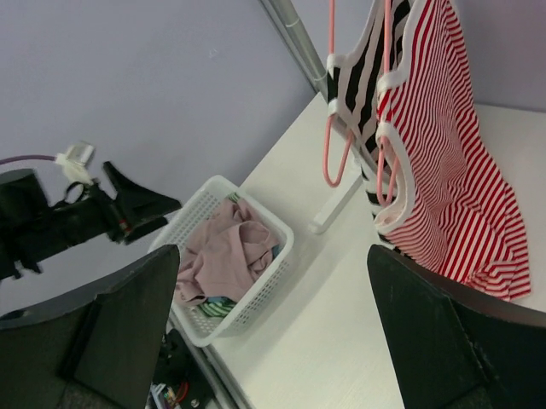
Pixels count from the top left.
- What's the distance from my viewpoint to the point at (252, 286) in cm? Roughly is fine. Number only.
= 57
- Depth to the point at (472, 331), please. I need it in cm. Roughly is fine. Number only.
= 7
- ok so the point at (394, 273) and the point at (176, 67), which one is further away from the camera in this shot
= point at (176, 67)
